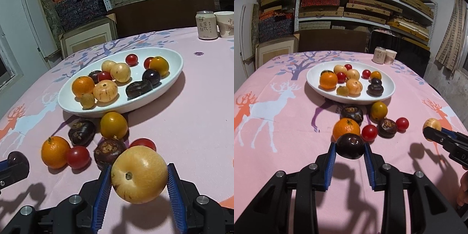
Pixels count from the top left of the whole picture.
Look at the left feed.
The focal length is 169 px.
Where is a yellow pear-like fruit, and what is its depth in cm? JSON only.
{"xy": [139, 174], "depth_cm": 10.4}
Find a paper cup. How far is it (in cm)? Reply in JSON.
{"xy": [226, 24], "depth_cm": 39.8}
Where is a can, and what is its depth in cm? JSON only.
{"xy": [206, 25], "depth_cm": 41.5}
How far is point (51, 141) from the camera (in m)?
0.206
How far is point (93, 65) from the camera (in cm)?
40.3
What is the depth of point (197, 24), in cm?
43.9
